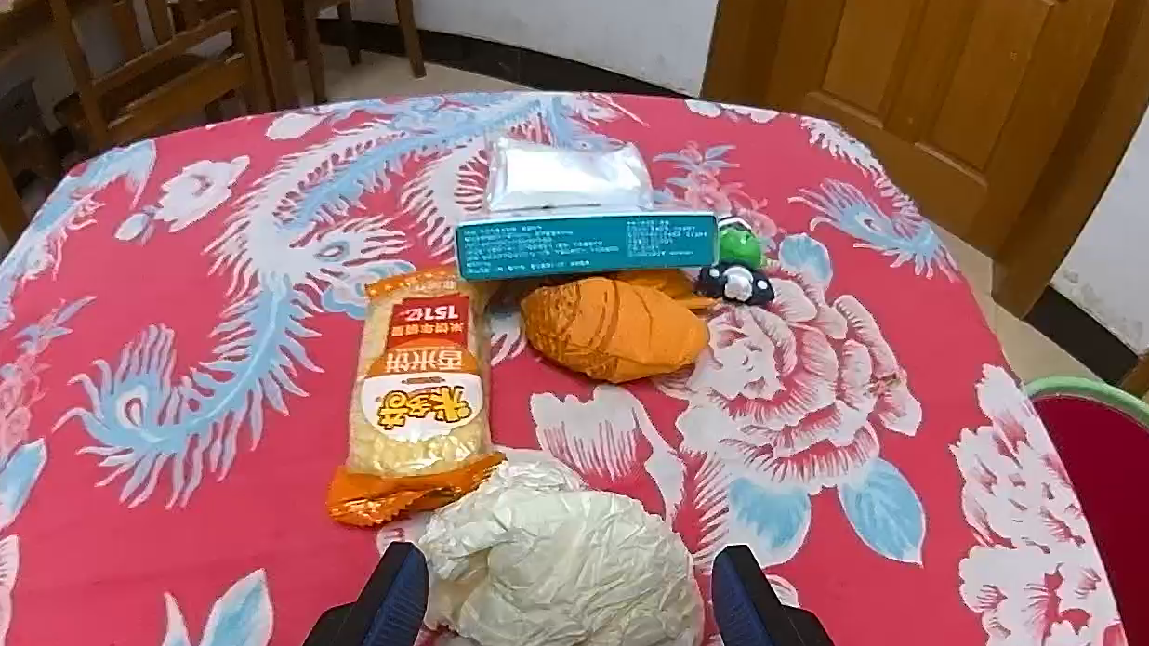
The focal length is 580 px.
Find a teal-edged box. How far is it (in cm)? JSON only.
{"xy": [528, 245], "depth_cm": 18.2}
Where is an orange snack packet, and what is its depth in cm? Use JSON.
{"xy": [419, 409], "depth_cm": 15.5}
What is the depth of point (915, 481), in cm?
17.7
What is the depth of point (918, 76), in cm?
107.1
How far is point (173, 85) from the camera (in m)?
0.730
